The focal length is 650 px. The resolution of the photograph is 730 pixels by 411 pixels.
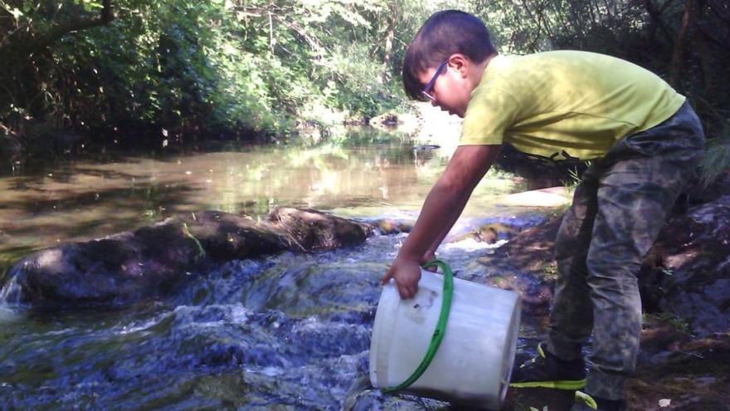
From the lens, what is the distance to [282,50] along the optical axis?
77.7 feet

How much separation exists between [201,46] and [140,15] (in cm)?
391

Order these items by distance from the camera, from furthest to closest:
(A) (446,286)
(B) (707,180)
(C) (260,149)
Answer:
(C) (260,149)
(B) (707,180)
(A) (446,286)

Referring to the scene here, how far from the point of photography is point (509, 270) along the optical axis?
448cm

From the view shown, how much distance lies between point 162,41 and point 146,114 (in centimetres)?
174

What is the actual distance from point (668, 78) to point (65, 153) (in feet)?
33.6

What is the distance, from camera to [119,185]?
8828mm

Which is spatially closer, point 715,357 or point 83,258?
point 715,357

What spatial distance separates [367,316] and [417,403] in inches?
70.3

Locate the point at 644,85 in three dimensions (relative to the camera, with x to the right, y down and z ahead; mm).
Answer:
(942, -406, 2191)

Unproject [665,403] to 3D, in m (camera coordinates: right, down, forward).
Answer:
(1.01, 0.66, 2.17)

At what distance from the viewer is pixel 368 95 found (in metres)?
29.2

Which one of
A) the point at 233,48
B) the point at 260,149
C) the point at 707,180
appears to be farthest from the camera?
the point at 233,48

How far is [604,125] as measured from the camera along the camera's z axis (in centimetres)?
212

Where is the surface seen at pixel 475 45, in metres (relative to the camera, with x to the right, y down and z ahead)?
(0.36, -0.52, 2.09)

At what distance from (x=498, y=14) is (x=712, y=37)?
8.01 metres

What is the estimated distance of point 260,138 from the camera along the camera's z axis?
58.6 feet

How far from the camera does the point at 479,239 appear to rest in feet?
21.5

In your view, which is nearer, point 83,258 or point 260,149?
point 83,258

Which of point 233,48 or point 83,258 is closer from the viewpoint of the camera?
point 83,258

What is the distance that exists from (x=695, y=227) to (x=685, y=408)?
188 cm

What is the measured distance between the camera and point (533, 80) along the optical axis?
2062 millimetres

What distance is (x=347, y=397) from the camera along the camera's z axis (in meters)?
2.74
